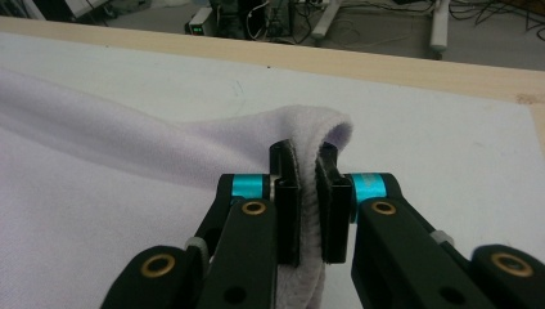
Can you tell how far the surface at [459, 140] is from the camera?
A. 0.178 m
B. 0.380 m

A

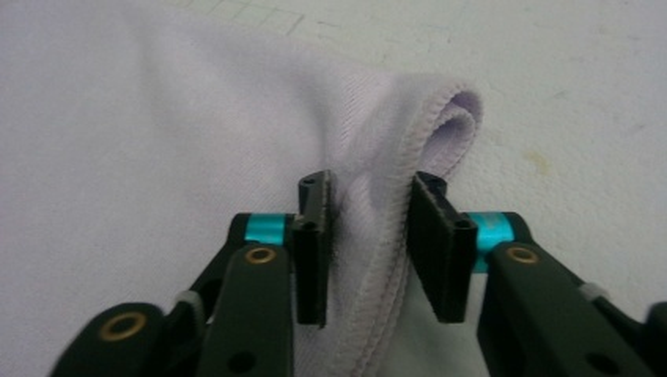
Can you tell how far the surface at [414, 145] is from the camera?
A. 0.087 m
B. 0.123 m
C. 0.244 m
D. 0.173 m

A

